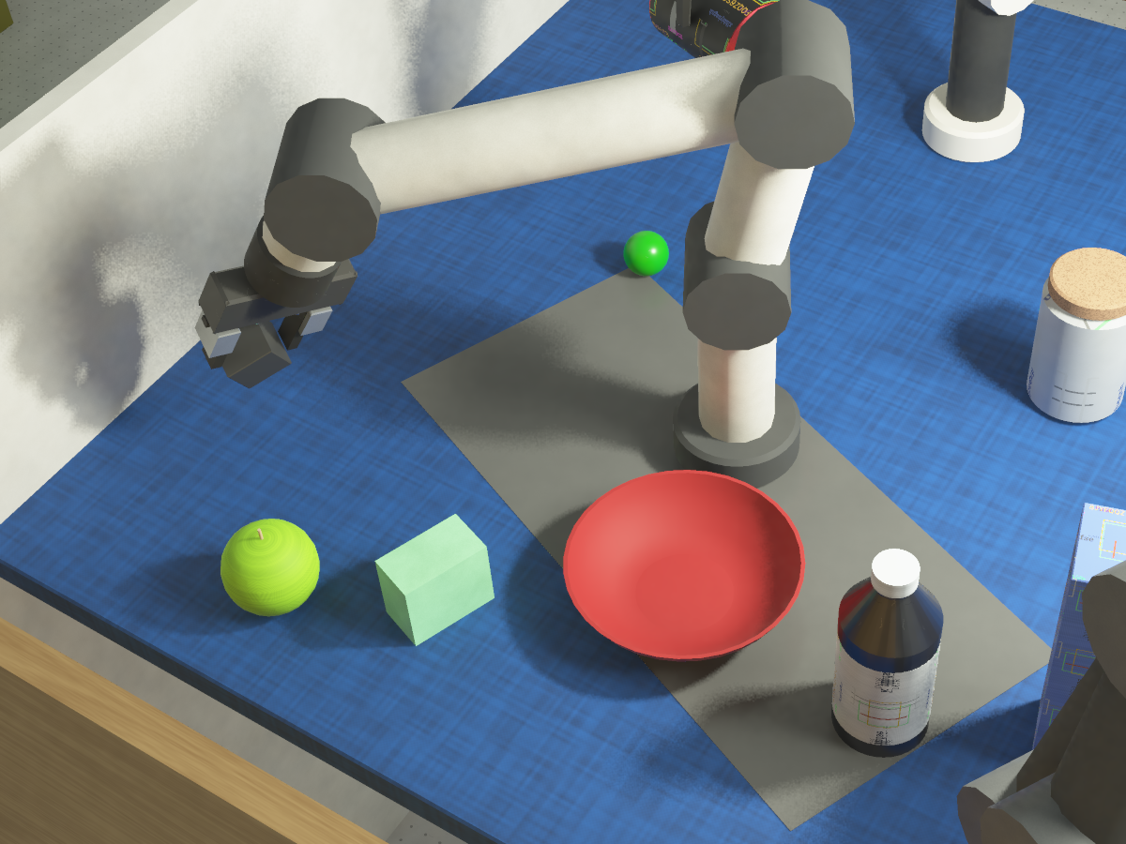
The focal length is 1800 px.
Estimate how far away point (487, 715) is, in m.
1.289
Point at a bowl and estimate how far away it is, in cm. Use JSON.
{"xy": [684, 565], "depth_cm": 136.4}
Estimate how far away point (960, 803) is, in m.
1.003
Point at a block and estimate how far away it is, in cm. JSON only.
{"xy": [435, 579], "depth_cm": 130.1}
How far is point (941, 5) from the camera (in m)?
1.846
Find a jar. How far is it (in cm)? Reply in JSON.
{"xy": [1081, 338], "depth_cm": 136.9}
